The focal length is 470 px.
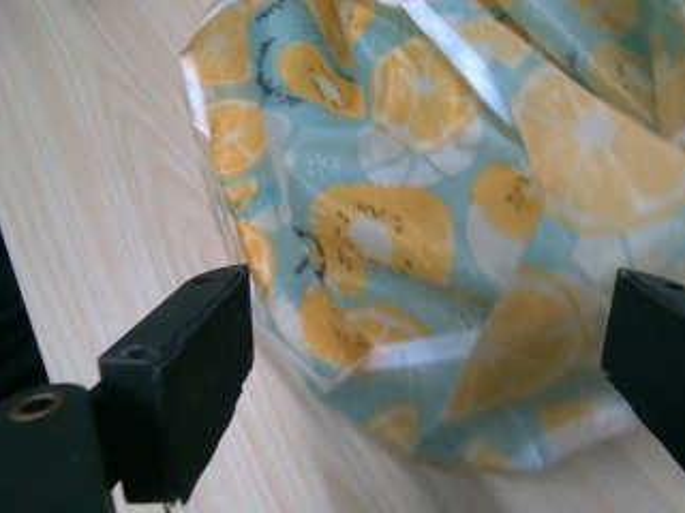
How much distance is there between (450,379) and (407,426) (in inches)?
0.94

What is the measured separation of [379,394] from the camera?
0.143 meters

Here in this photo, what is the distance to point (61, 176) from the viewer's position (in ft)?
0.754

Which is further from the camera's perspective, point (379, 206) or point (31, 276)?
point (31, 276)

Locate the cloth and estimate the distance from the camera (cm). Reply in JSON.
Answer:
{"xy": [444, 246], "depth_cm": 12.7}

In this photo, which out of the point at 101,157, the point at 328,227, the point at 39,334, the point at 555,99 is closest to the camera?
the point at 555,99

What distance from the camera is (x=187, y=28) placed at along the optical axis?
0.900ft

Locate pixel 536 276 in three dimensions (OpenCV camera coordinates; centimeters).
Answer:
(4.6, 0.5, 10.6)

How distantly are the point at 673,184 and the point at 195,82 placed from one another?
21.5 cm

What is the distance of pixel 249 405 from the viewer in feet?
0.535

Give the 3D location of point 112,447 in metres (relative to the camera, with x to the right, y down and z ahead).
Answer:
(-0.032, 0.027, 0.069)

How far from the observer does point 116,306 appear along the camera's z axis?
190 millimetres

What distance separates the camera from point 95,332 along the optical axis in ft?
0.609

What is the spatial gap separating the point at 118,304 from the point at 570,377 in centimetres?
16.5

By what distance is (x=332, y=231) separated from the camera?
145 millimetres

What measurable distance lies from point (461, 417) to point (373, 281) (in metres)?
0.048

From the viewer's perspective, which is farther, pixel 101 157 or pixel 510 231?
pixel 101 157

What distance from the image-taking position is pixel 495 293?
0.382ft
